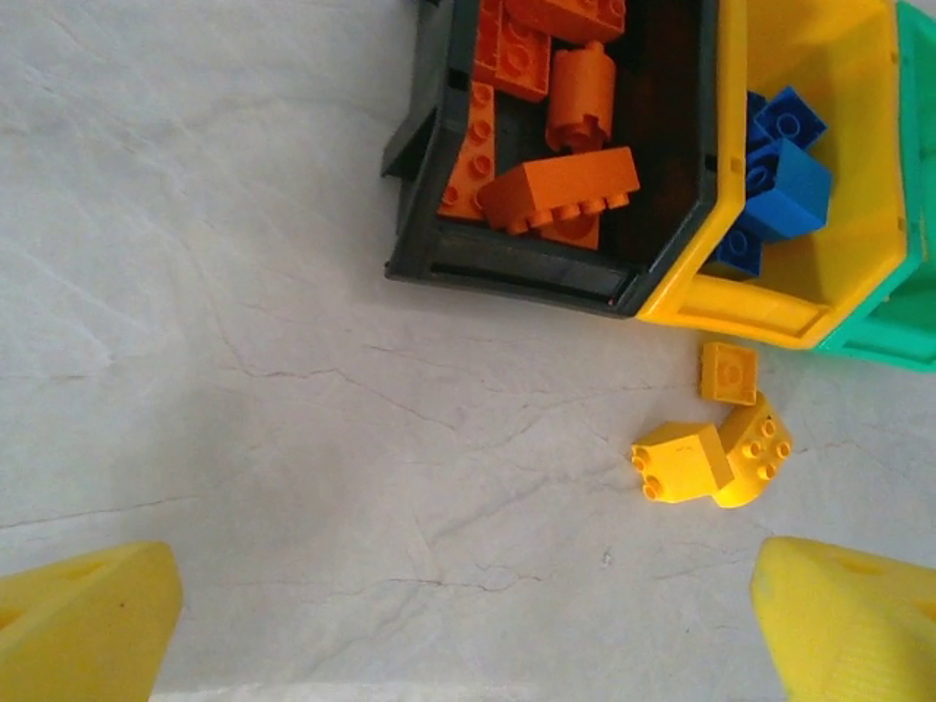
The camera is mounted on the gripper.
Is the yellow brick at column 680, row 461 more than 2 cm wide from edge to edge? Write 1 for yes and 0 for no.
1
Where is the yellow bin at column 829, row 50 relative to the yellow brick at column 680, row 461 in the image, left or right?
Right.
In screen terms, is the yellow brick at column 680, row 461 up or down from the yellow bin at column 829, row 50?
Down.
